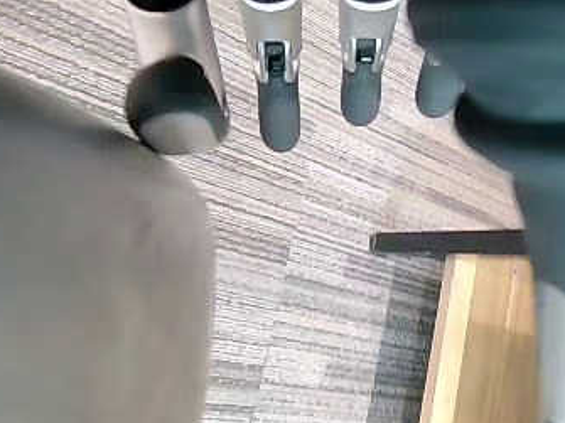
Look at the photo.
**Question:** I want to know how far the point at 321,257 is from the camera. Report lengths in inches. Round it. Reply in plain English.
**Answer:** The distance between the lens and the point at 321,257 is 20in.

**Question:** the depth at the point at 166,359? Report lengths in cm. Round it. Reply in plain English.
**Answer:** The depth of the point at 166,359 is 7cm.

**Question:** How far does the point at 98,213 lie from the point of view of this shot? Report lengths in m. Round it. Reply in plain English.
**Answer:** The depth of the point at 98,213 is 0.07m.

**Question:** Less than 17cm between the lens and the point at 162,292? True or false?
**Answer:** true

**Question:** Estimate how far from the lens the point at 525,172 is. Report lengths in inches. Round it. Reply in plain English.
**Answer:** The depth of the point at 525,172 is 2in.

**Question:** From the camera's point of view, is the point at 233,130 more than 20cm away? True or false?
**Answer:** true

